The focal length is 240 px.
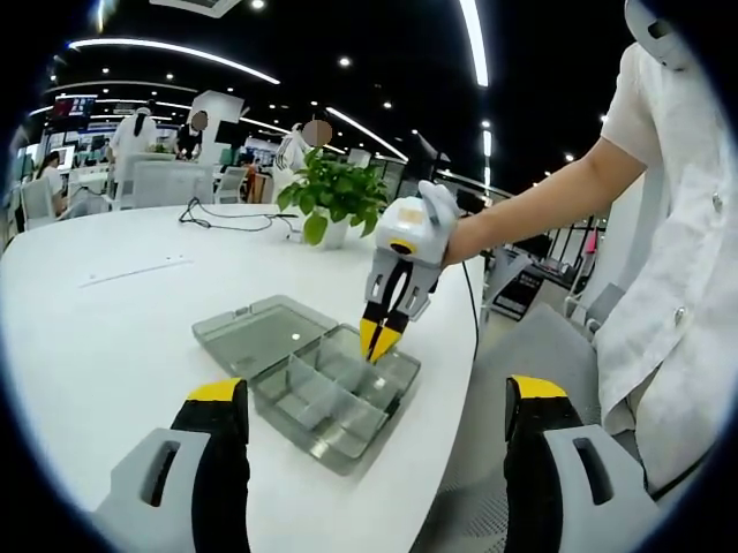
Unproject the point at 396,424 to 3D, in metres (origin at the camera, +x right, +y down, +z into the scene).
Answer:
(0.025, 0.166, 0.233)

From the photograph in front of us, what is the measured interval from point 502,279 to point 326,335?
141.5 cm

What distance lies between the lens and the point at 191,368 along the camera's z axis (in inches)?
8.04

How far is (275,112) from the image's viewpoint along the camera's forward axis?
4405 millimetres

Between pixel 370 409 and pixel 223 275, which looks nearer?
pixel 370 409

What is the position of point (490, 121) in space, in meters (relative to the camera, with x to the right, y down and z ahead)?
(2.009, -2.650, 3.212)

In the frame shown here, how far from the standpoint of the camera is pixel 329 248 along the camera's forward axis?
0.760 m

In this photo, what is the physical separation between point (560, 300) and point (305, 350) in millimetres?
2898

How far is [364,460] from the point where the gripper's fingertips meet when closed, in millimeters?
134

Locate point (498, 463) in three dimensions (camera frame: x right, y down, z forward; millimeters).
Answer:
(130, 196, 170)

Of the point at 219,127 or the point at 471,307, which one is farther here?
the point at 219,127

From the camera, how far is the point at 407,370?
0.274 meters

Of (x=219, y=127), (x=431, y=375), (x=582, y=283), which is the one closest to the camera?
(x=431, y=375)

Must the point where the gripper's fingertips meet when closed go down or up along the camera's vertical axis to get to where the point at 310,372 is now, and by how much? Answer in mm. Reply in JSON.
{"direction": "down", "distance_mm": 35}

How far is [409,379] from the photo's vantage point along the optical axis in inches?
9.91

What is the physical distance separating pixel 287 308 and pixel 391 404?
21.5cm

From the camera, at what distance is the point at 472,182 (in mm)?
4979

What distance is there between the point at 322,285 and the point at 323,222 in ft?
0.786

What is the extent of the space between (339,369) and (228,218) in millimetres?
787

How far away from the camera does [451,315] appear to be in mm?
555

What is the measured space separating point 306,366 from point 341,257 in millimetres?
533

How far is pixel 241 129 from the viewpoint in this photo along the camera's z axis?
9.528 feet

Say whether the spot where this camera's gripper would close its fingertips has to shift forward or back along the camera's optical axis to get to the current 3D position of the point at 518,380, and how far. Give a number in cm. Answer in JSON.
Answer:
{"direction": "back", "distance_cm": 2.2}

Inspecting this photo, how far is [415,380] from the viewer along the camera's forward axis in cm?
31.2

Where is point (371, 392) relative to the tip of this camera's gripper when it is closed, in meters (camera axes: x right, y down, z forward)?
(-0.006, 0.083, 0.156)

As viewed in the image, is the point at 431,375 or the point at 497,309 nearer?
the point at 431,375

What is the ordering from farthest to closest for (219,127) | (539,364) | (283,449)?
(219,127)
(539,364)
(283,449)
